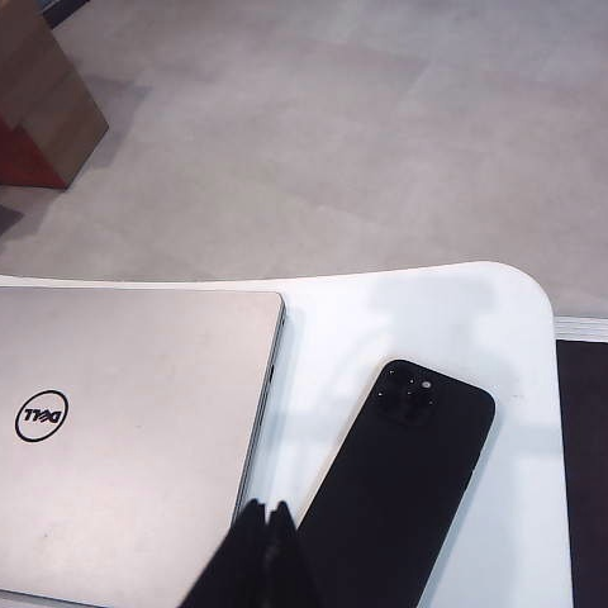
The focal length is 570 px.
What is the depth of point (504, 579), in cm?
32.5
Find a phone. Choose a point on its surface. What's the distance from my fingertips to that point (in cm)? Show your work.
Where the fingertips would meet: pixel (270, 526), depth ≈ 9.6 cm
Phone: pixel (399, 494), depth ≈ 35.3 cm
Forward = object depth − fingertip depth = 35.3 − 9.6 = 25.7 cm
Right of the fingertips ≈ 5.5 cm
Down from the fingertips ≈ 8.0 cm
Distance = √(forward² + right² + down²) = √(25.7² + 5.5² + 8.0²) = 27.5 cm
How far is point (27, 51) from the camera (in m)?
1.52
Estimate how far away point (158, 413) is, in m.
0.41
